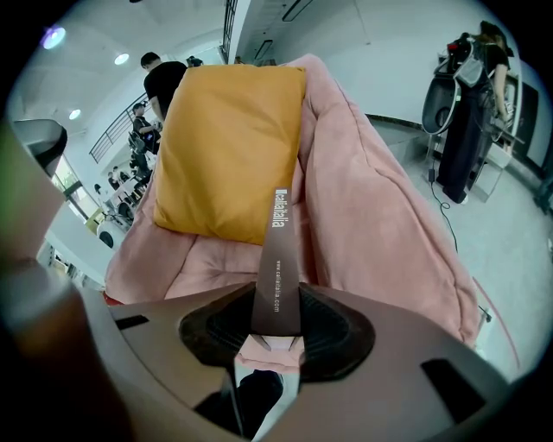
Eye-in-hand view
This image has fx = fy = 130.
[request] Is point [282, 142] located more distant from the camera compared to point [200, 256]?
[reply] no
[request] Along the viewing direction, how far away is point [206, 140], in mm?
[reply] 228
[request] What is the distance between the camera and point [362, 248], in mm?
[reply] 100
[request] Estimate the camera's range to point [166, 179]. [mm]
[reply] 241
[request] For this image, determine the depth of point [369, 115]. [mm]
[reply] 1585
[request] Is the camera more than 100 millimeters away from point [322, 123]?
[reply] yes
